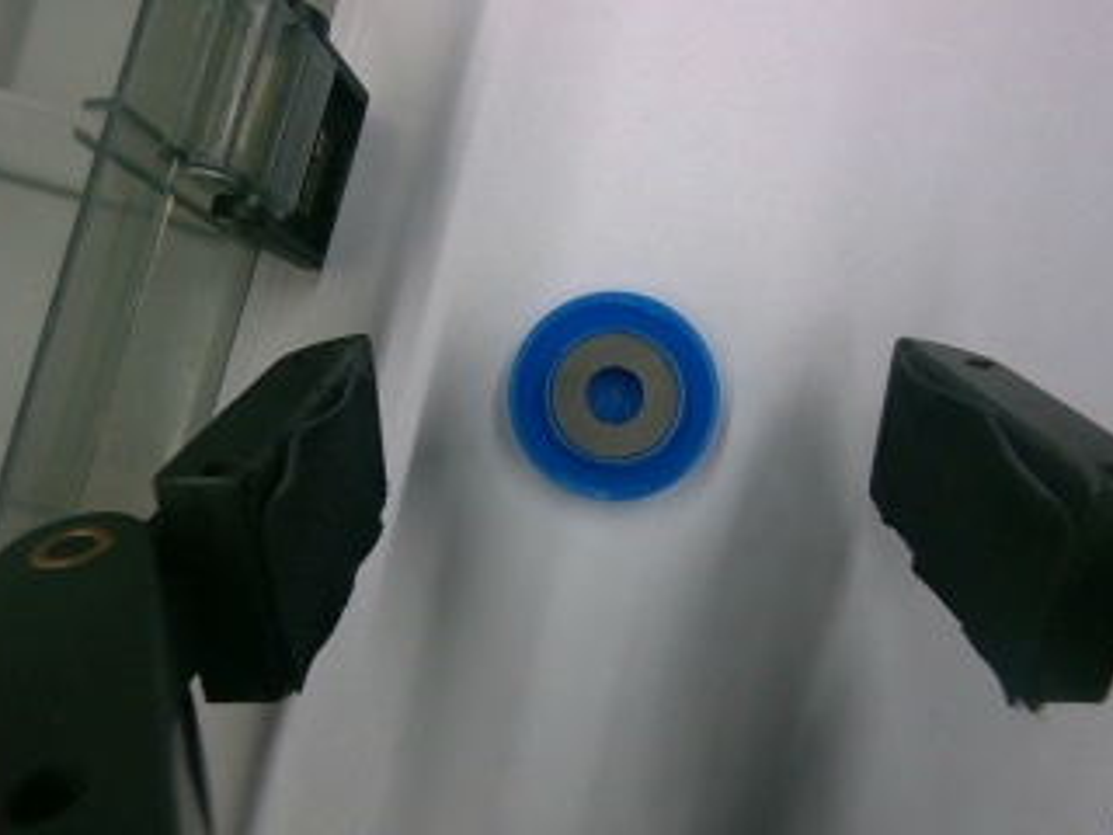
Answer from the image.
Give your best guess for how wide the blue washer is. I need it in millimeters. 29 mm.
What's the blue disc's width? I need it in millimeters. 29 mm.
